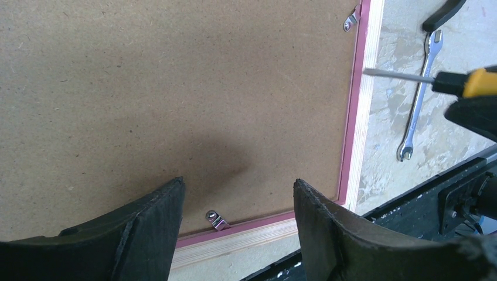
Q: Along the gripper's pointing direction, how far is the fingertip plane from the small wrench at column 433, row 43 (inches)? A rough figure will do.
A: 6 inches
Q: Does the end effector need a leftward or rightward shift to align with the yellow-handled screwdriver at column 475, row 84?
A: Right
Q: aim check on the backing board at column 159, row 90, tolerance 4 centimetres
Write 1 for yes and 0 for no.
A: 0
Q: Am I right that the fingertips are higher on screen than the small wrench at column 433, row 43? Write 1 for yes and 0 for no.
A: 0
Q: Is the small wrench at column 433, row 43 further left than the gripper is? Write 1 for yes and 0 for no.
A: 0
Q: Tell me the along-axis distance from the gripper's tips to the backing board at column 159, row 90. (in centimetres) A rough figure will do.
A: 3 centimetres
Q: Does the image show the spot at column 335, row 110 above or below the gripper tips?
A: Above
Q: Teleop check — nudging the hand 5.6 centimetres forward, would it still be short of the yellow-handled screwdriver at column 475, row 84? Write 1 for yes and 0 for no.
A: 0
